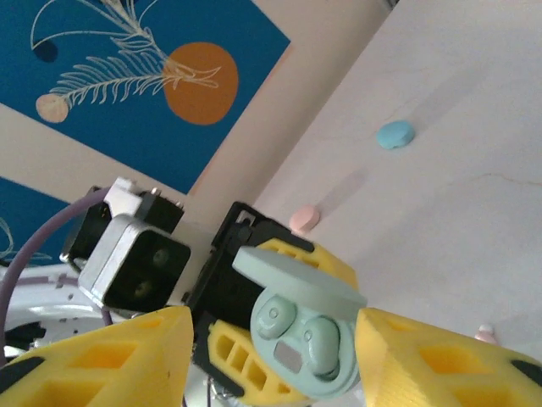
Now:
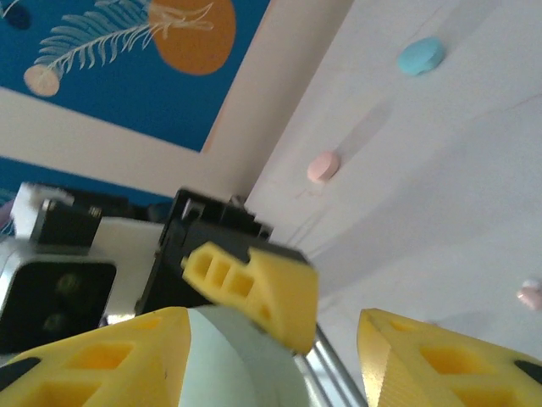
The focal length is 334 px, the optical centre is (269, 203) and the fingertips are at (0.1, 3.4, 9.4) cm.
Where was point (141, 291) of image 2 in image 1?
[193, 283]
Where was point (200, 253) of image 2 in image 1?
[266, 246]
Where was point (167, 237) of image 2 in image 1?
[228, 237]
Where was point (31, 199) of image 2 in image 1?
[131, 188]
